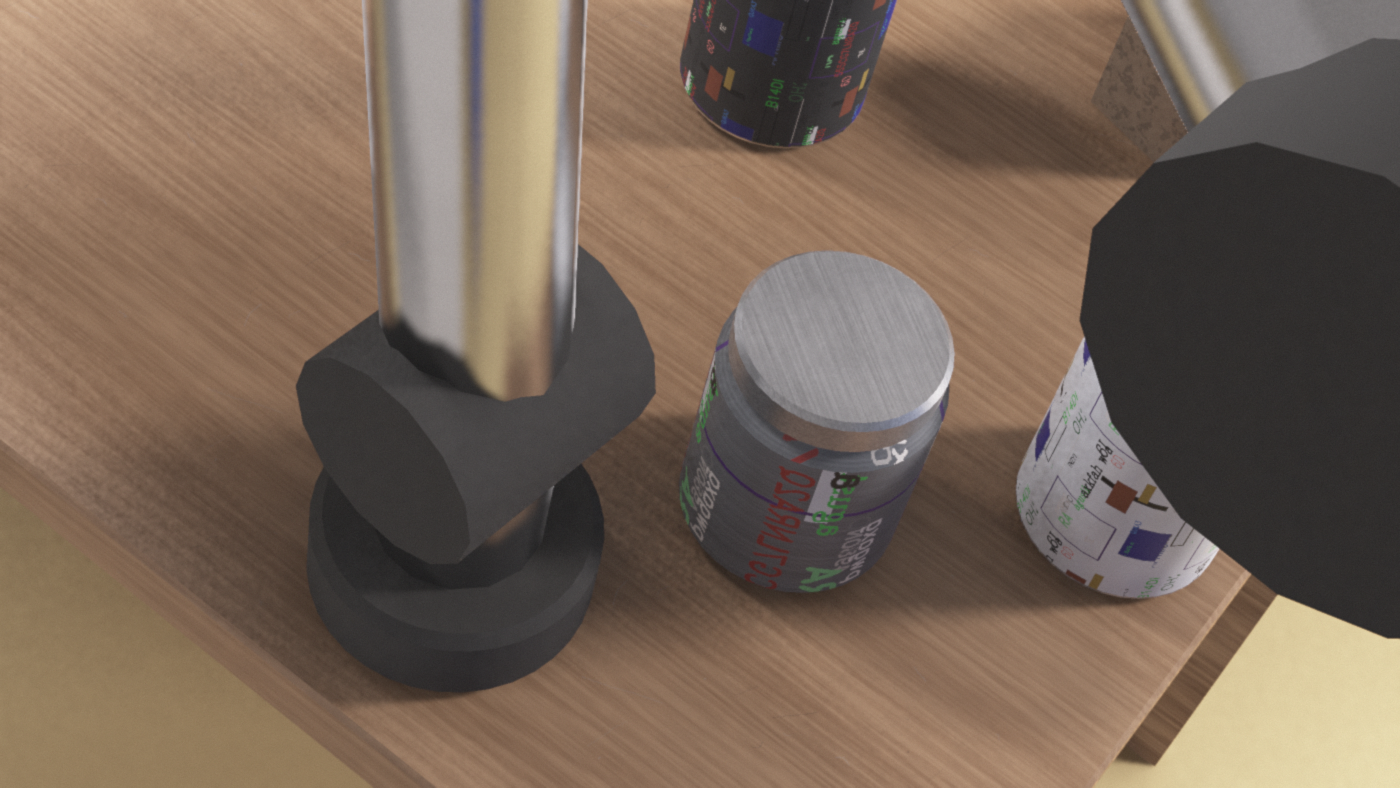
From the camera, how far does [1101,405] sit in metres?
0.753

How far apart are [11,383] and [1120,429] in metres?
0.558

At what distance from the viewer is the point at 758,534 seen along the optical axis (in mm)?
765

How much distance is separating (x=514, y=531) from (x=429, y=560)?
0.121 ft

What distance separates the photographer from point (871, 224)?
2.937ft

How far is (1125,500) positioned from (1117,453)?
21 millimetres

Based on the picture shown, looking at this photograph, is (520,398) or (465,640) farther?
(465,640)

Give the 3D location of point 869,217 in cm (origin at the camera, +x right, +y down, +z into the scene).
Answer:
(6.4, -6.7, 89.7)

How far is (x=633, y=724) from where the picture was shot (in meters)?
0.757

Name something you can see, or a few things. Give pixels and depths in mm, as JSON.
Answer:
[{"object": "jar", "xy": [815, 420], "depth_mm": 716}]

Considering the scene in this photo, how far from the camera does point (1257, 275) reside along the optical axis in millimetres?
281

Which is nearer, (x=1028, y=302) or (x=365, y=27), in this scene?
(x=365, y=27)

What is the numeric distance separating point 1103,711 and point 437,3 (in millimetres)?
367

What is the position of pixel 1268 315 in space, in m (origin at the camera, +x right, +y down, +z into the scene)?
(0.068, -0.009, 0.283)

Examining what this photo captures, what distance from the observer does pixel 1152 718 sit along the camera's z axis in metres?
1.776

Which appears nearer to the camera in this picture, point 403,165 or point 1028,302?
point 403,165

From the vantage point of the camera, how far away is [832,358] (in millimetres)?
729

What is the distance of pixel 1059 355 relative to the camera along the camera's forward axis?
873 mm
